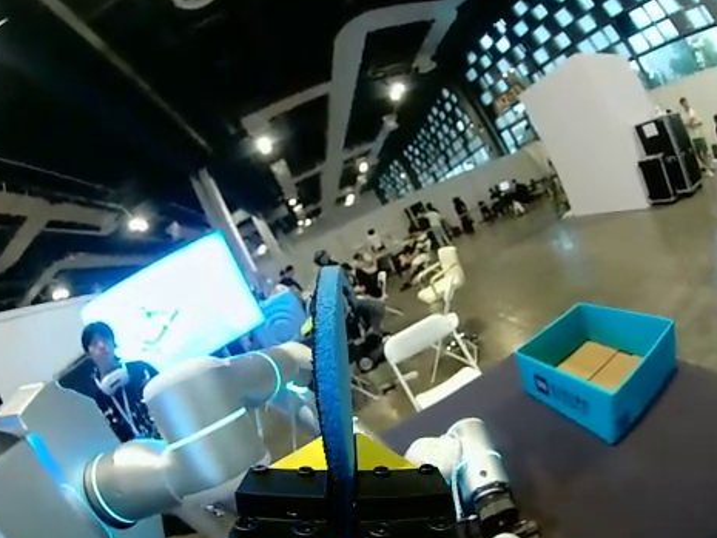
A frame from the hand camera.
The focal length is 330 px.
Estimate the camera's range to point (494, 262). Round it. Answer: 211 in.
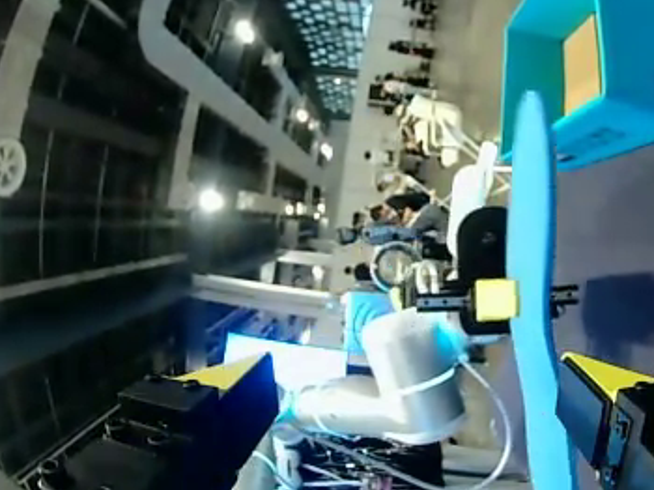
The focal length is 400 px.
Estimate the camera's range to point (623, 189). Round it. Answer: 18 in.
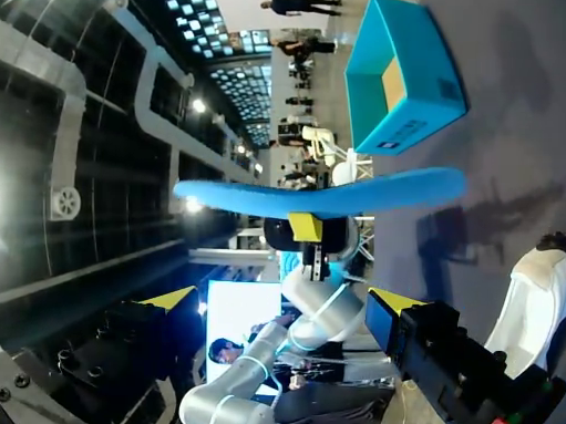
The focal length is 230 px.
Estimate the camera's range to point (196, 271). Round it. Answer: 257 in.
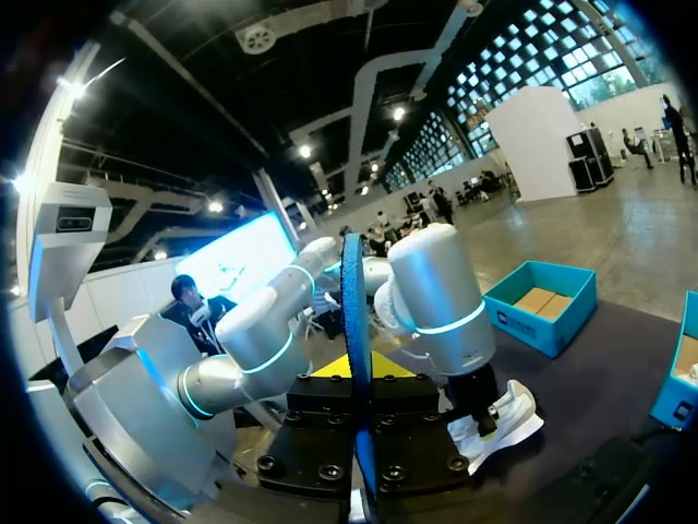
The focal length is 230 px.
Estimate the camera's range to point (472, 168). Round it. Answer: 254 in.
